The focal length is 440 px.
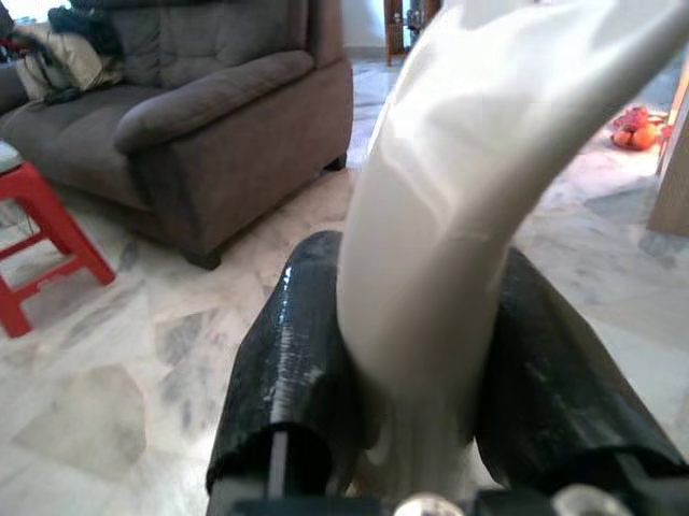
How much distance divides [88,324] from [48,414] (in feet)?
0.985

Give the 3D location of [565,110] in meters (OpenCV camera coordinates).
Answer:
(0.035, -0.022, 0.069)

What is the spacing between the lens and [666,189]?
3.926ft

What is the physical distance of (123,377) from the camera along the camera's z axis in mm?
1090

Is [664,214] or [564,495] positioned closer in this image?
[564,495]

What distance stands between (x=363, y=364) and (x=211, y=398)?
1042mm

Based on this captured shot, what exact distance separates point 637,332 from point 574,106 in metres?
1.122

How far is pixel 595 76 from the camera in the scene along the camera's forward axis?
0.066m

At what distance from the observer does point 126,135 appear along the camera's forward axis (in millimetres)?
1116

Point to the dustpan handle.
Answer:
[462, 183]

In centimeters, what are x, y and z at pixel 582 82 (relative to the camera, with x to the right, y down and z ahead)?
(3.7, -2.6, 6.7)

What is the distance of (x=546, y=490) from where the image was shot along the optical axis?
7.7cm

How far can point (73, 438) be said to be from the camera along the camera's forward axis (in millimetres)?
971

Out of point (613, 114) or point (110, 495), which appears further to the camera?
point (110, 495)

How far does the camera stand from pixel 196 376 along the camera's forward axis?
106.3cm

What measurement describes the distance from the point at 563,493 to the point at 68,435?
1171mm

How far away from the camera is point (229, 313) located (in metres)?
1.229
